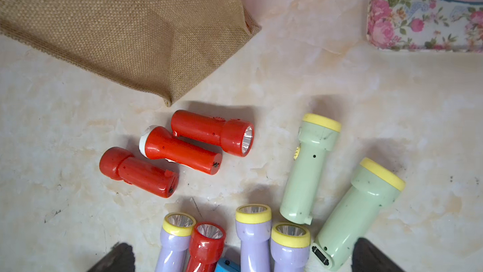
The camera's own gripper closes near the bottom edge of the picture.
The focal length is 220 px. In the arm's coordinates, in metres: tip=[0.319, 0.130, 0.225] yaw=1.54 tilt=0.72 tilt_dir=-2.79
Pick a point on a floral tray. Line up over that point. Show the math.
Floral tray: at (450, 27)
Going straight down, the gripper lands at: (292, 202)
Offset right in the picture ≈ 0.189 m
Offset up in the picture ≈ 0.191 m
Picture right, in the arm's axes = (cos(yaw), sin(yaw)) = (cos(1.54), sin(1.54)) = (0.031, 1.000)
Picture up, in the arm's axes = (-sin(yaw), cos(yaw)) = (-1.000, 0.031)
Move = offset right * picture right + offset up * picture up = 0.189 * (0.031, 1.000) + 0.191 * (-1.000, 0.031) = (-0.185, 0.195) m
Goal = tip + move = (0.319, 0.130) + (-0.185, 0.195) = (0.134, 0.325) m
Length of the move = sqrt((-0.185)^2 + 0.195^2) = 0.269 m
Lined up before moving (within 0.02 m)? 0.269 >= 0.02, so no
